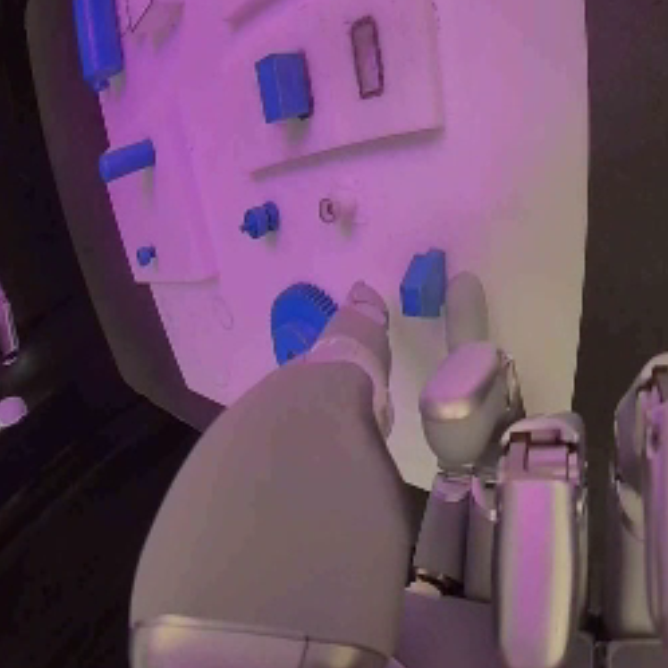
what is distance between pixel (x=462, y=258) and pixel (x=580, y=191)
A: 5.1 cm
B: 3.7 cm
C: 7.2 cm
D: 2.6 cm
A
How far back from the lens is pixel (x=210, y=1)?
A: 39.2 cm
B: 17.1 cm
C: 59.3 cm
D: 25.9 cm
B
Which has the larger distance to the camera, pixel (x=105, y=433) or pixel (x=135, y=44)?
A: pixel (x=105, y=433)
B: pixel (x=135, y=44)
A
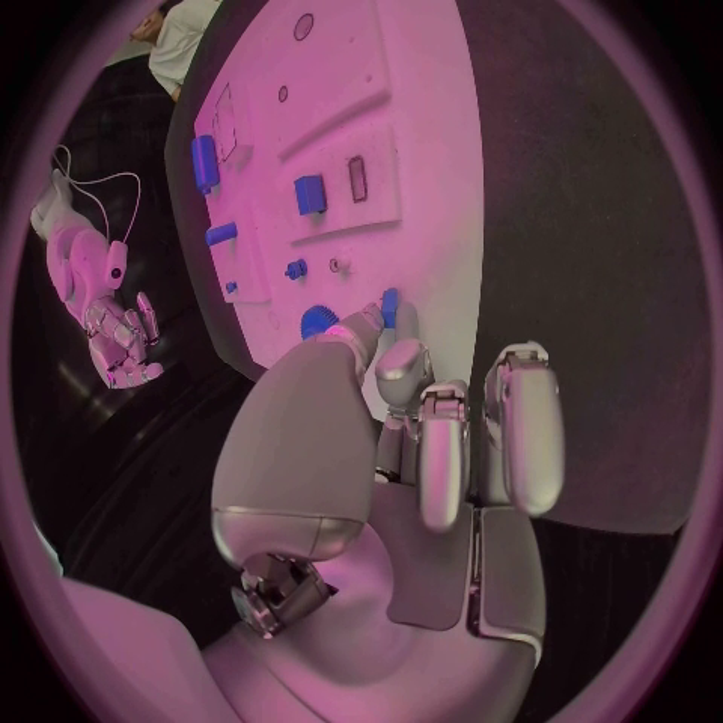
what is distance between pixel (x=499, y=160) and pixel (x=520, y=320)
A: 14.7 cm
B: 4.2 cm
C: 7.8 cm
D: 27.7 cm
C
How far back from the lens is pixel (x=446, y=265)?
A: 6.6 cm
B: 11.9 cm
B
Which has the larger distance to the camera, pixel (x=232, y=244) or pixel (x=499, y=160)?
A: pixel (x=232, y=244)
B: pixel (x=499, y=160)
A
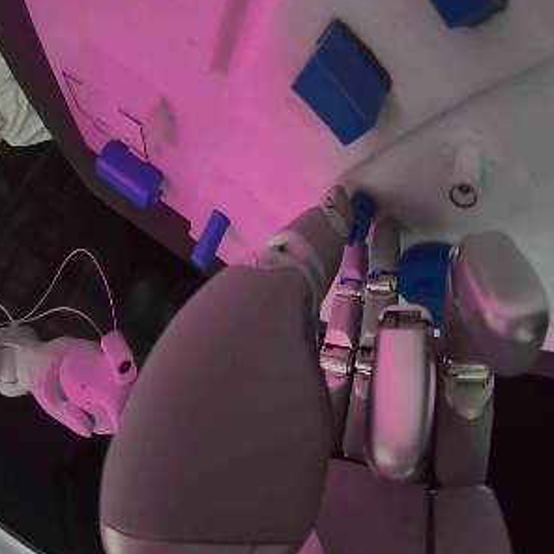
what is distance between pixel (x=233, y=253) and pixel (x=264, y=169)
A: 19.2 cm
B: 13.2 cm
B
How far back from the lens is pixel (x=233, y=253)?
A: 26.5 cm
B: 43.9 cm
A
Which has the larger distance to the camera, pixel (x=115, y=141) or pixel (x=465, y=111)?
A: pixel (x=115, y=141)
B: pixel (x=465, y=111)
A
